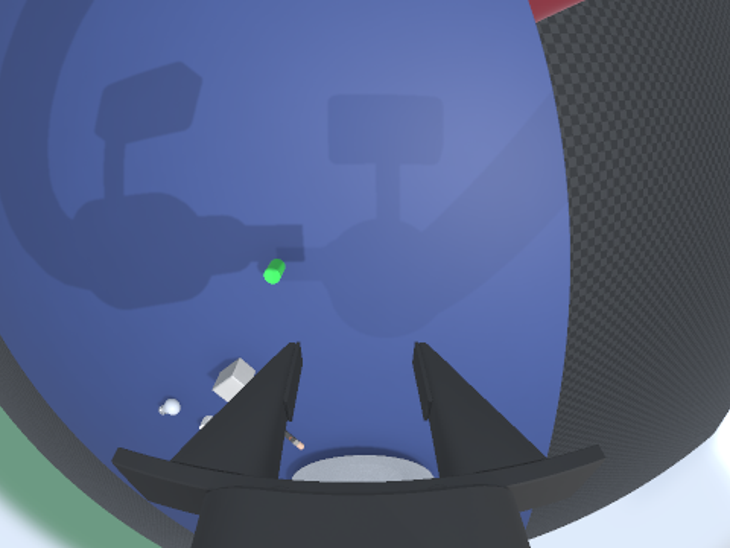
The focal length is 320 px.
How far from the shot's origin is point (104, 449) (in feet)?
1.395

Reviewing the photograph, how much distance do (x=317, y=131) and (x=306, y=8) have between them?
10.0cm

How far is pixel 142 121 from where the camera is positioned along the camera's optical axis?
0.680 ft

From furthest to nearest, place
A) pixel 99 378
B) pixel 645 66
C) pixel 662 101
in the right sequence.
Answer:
pixel 662 101 > pixel 645 66 > pixel 99 378

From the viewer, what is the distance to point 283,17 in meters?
0.182

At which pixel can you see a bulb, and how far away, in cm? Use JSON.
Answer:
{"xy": [169, 407], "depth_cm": 32.4}

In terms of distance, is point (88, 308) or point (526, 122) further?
point (88, 308)

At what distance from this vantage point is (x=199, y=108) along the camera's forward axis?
20.8 cm

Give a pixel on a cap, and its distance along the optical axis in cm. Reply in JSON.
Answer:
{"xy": [274, 271], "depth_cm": 24.8}

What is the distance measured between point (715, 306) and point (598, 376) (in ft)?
3.934

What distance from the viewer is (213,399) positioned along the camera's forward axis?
1.114 ft

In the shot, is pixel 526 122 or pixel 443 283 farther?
pixel 443 283

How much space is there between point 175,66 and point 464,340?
0.360m

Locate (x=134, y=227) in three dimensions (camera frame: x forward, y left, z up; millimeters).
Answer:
(247, 216, 43)

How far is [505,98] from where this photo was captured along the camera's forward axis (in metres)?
0.210

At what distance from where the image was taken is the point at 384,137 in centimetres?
22.5

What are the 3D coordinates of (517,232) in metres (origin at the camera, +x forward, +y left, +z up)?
(0.258, -0.133, 0.036)

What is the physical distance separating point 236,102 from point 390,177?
0.437 ft

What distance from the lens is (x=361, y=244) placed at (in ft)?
0.856

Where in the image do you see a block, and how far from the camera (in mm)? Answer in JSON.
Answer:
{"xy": [233, 379], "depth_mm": 285}
